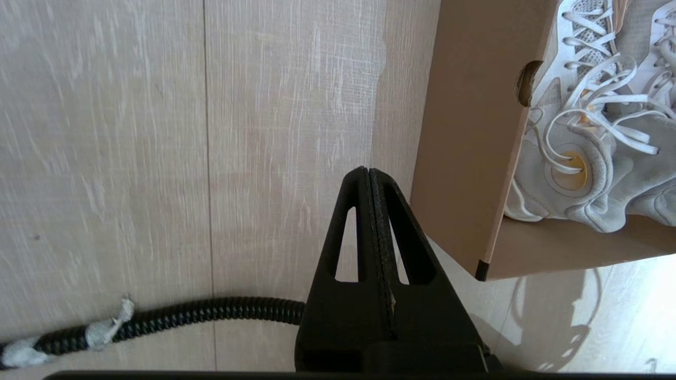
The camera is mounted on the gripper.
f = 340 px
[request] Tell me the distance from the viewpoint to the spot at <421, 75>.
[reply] roughly 32.5 cm
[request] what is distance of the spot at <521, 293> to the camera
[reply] roughly 49.0 cm
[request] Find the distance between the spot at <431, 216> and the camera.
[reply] roughly 33.0 cm
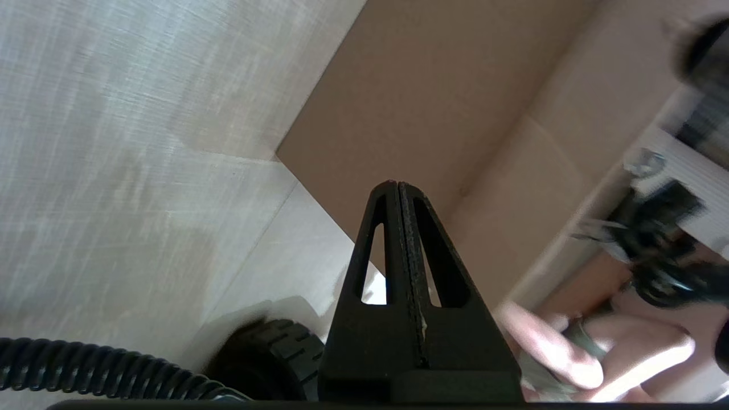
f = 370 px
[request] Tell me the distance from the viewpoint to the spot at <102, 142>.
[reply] roughly 15.9 cm
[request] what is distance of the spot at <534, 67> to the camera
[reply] roughly 16.9 cm
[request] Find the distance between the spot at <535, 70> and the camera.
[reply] roughly 16.9 cm
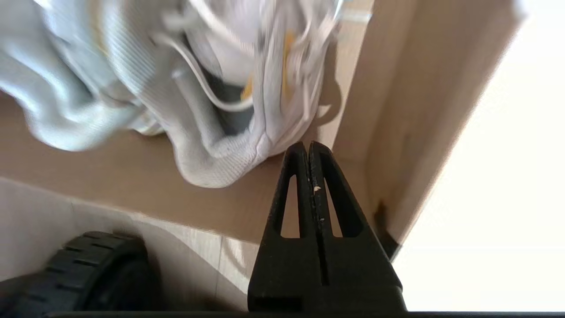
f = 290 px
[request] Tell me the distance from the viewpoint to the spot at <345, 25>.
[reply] roughly 19.9 cm
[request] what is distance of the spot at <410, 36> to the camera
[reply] roughly 18.2 cm
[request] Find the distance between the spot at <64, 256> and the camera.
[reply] roughly 30.3 cm
